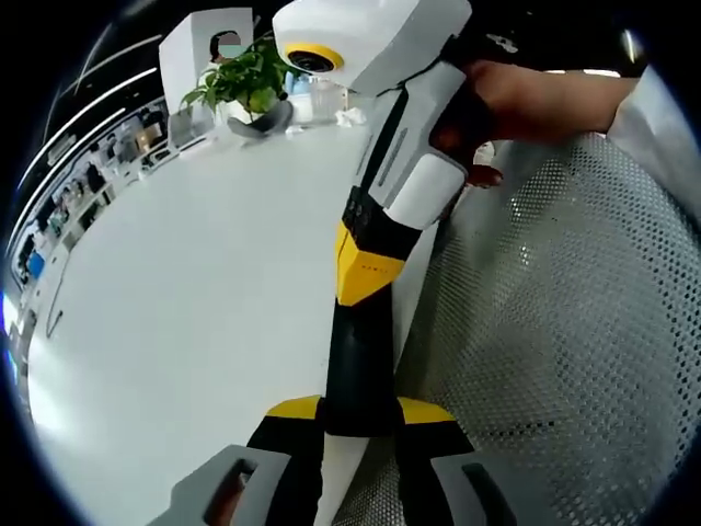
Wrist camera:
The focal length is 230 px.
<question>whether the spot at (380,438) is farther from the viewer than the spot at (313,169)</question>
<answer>no</answer>
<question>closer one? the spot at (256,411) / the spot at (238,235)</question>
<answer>the spot at (256,411)</answer>
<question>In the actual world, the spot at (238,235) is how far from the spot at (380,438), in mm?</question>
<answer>about 230 millimetres</answer>
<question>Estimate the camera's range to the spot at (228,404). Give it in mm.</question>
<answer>about 118 millimetres</answer>
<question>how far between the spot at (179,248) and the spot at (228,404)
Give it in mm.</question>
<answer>about 208 millimetres</answer>
